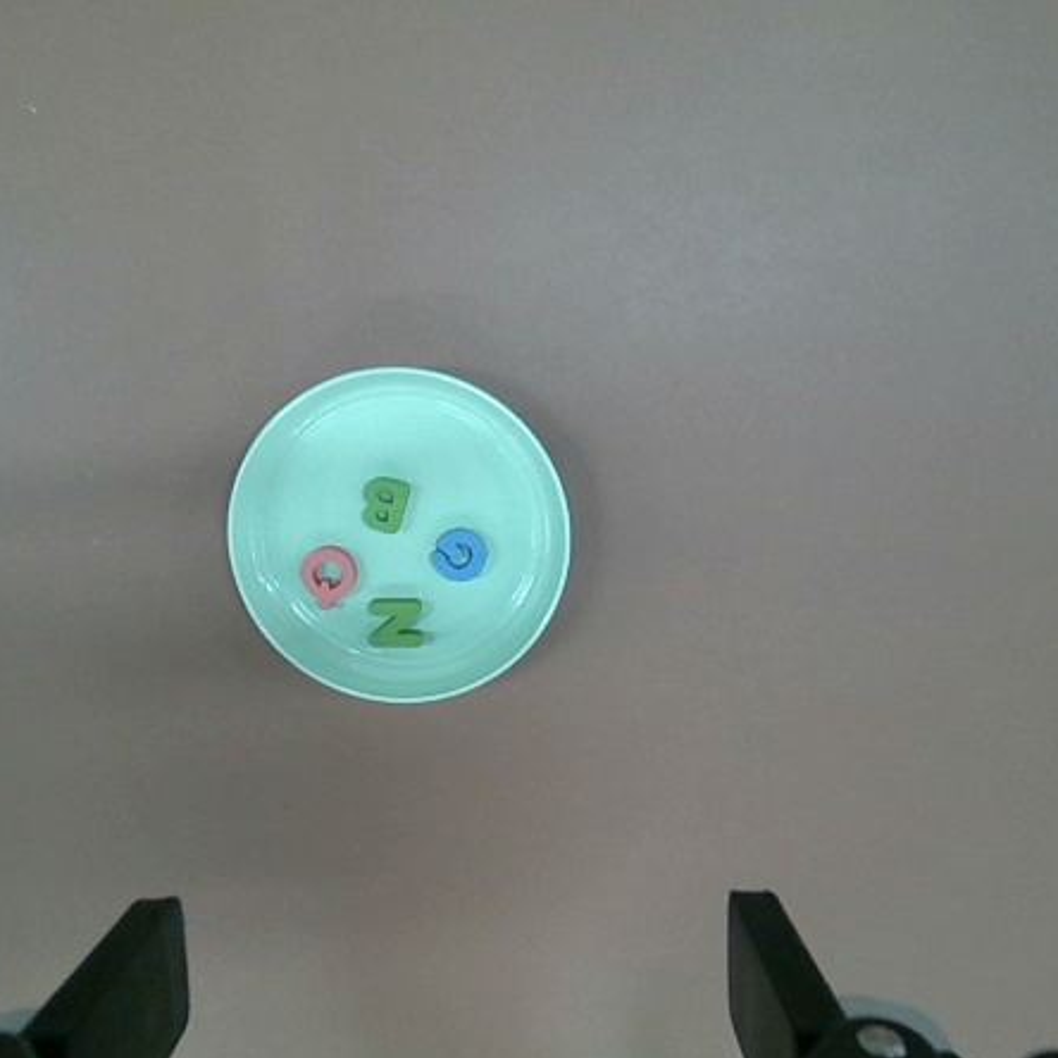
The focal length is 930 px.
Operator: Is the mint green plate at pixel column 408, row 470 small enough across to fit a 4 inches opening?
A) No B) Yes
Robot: A) No
